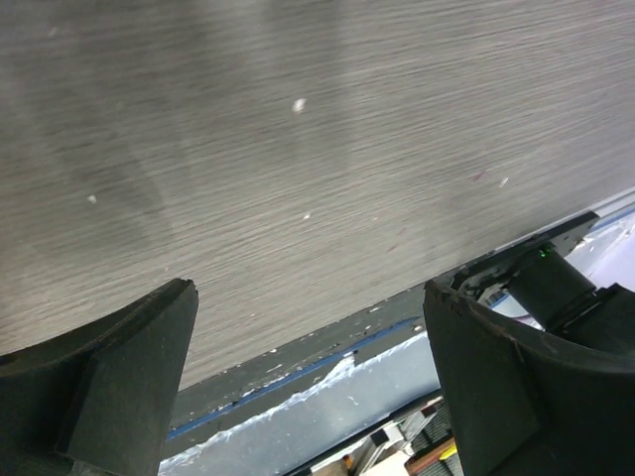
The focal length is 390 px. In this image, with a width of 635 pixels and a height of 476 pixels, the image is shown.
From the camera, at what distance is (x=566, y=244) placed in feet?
1.399

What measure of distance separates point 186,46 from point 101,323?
82 mm

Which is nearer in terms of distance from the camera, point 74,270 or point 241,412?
point 74,270

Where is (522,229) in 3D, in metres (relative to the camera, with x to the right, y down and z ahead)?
(0.188, -0.010, 0.357)

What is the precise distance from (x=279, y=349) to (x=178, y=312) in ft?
0.554

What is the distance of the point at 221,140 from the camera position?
0.464ft

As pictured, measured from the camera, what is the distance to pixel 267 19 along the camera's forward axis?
12.0 cm

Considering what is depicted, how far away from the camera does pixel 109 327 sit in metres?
0.096

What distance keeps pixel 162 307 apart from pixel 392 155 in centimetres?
13.0

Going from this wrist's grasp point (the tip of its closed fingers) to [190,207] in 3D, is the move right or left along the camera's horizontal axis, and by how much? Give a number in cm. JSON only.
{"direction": "left", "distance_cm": 4.8}

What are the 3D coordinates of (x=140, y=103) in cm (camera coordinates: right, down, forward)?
(-5.5, -4.2, 11.9)

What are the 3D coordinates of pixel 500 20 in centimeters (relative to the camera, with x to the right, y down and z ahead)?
(7.8, -9.5, 16.6)

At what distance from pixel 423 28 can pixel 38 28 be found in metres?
0.126

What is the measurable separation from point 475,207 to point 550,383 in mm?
226

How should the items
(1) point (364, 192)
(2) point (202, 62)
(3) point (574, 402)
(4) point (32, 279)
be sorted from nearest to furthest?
(3) point (574, 402) < (2) point (202, 62) < (4) point (32, 279) < (1) point (364, 192)

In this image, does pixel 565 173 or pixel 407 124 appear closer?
pixel 407 124

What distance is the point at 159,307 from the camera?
0.114 m

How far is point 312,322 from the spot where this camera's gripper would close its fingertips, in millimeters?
139

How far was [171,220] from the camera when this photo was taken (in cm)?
15.6

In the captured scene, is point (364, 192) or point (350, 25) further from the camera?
point (364, 192)

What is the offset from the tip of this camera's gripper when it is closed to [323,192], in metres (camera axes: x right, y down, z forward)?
(0.006, -0.041, 0.039)

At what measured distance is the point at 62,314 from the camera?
16.3 centimetres

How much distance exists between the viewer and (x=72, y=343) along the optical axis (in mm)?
85

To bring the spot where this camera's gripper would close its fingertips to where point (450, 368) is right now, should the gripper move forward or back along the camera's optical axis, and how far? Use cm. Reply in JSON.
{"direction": "back", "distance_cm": 2.9}

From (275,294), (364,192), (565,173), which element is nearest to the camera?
(364,192)

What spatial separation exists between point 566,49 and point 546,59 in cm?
1.3

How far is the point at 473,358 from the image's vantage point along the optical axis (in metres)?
0.104
